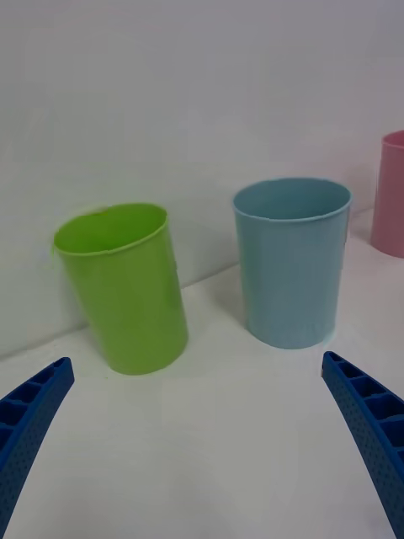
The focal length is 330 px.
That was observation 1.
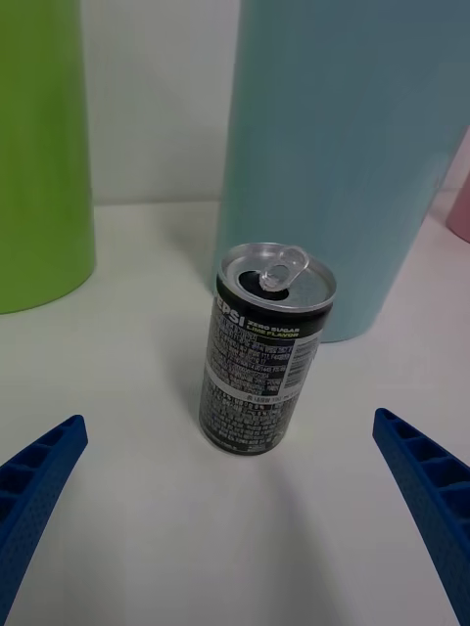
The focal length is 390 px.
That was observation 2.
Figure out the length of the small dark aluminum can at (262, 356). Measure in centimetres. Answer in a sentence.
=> It measures roughly 11.1 centimeters.
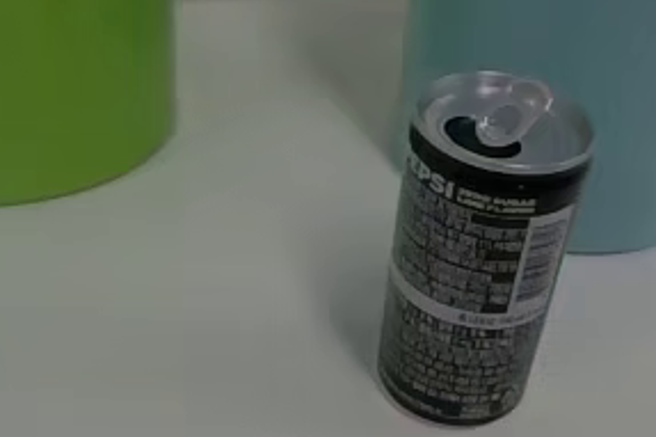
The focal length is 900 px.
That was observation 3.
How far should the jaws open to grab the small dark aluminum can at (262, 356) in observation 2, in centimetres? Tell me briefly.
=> 5.0 centimeters wide.
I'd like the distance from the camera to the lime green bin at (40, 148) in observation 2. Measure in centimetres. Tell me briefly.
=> About 23.3 centimeters.
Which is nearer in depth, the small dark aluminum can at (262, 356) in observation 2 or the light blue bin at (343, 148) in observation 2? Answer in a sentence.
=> The small dark aluminum can sits closer.
